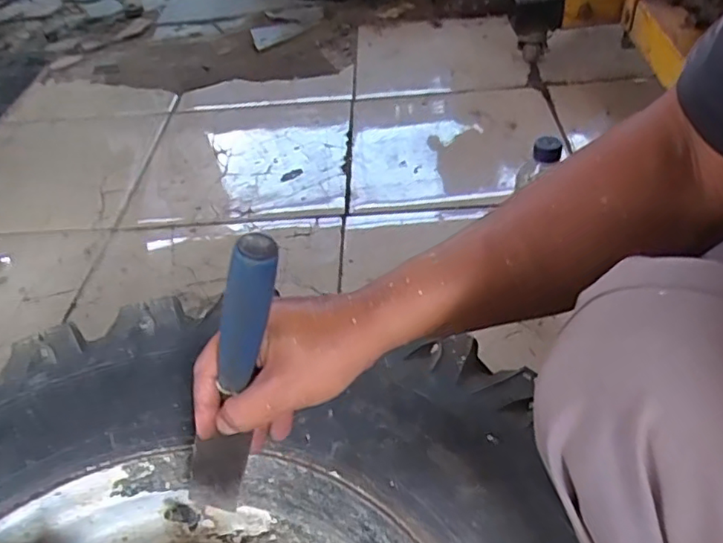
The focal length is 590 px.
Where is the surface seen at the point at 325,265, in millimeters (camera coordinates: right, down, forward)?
(-53, -8, 883)

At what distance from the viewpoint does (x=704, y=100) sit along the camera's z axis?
31.1 cm

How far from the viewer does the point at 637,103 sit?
1.17 metres

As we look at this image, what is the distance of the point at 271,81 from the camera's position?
52.42 inches

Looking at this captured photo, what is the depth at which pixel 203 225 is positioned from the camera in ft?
3.23

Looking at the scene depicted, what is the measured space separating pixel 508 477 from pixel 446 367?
0.358 feet

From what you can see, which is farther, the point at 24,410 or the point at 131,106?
the point at 131,106

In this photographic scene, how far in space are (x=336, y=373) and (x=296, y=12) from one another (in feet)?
4.97

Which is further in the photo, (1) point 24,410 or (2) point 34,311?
(2) point 34,311

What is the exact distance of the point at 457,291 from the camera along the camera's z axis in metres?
0.35

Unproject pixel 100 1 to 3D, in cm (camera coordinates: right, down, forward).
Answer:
(-77.9, -80.5, 177.7)

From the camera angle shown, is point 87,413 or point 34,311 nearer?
point 87,413

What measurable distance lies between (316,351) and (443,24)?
4.591 ft

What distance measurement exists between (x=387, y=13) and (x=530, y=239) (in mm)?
1440

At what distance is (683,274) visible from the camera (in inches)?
9.41

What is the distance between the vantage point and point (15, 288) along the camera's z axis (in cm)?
91.0

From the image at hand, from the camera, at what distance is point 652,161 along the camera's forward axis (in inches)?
13.15

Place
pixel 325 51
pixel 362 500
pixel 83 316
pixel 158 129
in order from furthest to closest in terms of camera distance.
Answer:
pixel 325 51
pixel 158 129
pixel 83 316
pixel 362 500

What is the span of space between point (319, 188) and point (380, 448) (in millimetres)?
651

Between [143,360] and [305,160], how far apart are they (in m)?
0.68

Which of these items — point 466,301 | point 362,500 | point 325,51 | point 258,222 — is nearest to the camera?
point 466,301

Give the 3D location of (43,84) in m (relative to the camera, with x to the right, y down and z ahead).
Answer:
(-0.720, -0.423, 1.345)

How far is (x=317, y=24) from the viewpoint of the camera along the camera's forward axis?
1557 millimetres
